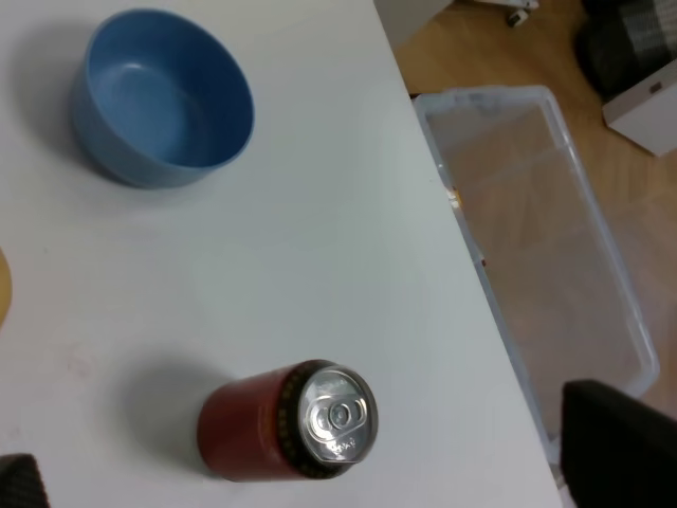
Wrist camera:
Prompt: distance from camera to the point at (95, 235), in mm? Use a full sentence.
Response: In camera coordinates, the point at (95, 235) has a depth of 394 millimeters.

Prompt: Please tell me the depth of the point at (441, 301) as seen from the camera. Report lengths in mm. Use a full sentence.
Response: Measured from the camera, the point at (441, 301) is 569 millimeters away.

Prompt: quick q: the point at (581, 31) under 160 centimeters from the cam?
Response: no

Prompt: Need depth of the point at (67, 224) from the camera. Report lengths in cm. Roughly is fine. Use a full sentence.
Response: In this image, the depth of the point at (67, 224) is roughly 39 centimeters.

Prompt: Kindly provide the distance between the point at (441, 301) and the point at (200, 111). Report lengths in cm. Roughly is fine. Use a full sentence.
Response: The point at (200, 111) lies at a distance from the point at (441, 301) of about 26 centimeters.

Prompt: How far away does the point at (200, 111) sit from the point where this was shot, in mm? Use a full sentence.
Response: Seen from the camera, the point at (200, 111) lies at a depth of 459 millimeters.

